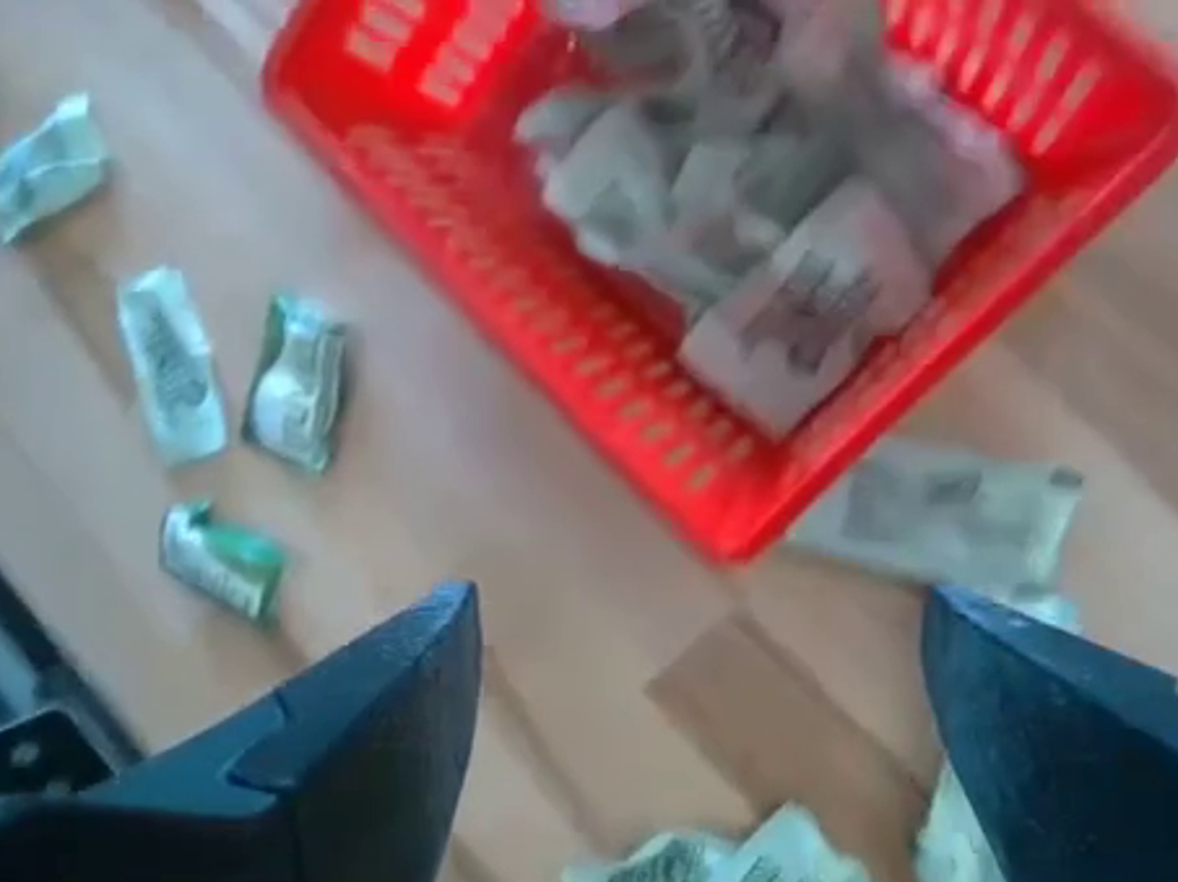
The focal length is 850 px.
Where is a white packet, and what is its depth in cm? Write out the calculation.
Position in the image: (165, 339)
Edges: (147, 273), (197, 459)
Apparent span = √((197 - 147)² + (459 - 273)²) = 193 px
Real span ≈ 6.3 cm
Depth = focal length · real span / apparent span = 850 · 6.3 / 193 = 27.7 cm
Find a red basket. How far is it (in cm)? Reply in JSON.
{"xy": [401, 76], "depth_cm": 20.7}
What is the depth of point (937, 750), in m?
0.216
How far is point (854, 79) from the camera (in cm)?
17.8
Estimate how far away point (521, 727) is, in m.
0.258
